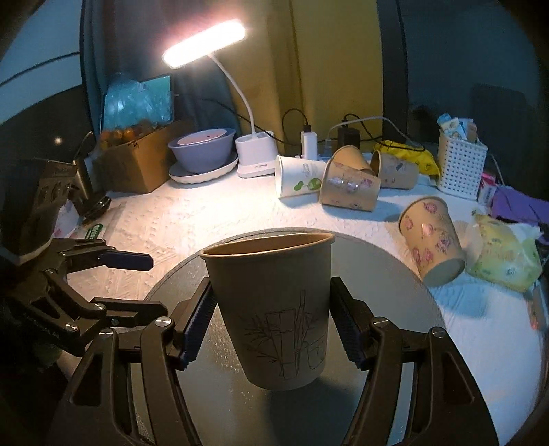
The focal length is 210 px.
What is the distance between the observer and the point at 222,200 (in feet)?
1.239

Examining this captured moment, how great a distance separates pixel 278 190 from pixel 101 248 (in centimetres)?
28.9

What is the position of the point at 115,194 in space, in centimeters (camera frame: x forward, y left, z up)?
(45.8, 43.0, 8.2)

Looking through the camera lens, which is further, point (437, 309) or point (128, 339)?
point (437, 309)

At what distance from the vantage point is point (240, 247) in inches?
5.18

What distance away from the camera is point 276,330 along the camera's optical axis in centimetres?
8.3

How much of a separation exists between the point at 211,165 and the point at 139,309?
0.389 metres

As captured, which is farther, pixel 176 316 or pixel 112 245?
pixel 112 245

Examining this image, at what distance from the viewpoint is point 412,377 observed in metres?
0.107

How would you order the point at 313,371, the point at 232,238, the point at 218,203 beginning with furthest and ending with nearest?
the point at 218,203 > the point at 232,238 > the point at 313,371

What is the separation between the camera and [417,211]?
7.60 inches

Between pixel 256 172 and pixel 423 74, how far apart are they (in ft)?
1.587

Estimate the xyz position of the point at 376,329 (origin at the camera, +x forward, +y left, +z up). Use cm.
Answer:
(6.6, -4.0, -4.0)

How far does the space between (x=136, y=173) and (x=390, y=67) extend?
62.7cm

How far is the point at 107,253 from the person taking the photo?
0.165m

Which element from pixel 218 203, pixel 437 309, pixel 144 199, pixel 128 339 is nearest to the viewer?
pixel 128 339

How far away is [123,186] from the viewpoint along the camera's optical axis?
44.9cm

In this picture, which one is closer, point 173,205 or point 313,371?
point 313,371

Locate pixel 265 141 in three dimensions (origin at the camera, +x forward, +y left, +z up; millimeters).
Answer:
(448, 16, 186)

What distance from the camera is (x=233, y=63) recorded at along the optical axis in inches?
13.91

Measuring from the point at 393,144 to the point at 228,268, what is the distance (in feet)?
1.400

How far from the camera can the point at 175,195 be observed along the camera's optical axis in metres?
0.415

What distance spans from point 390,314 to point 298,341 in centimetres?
12.8
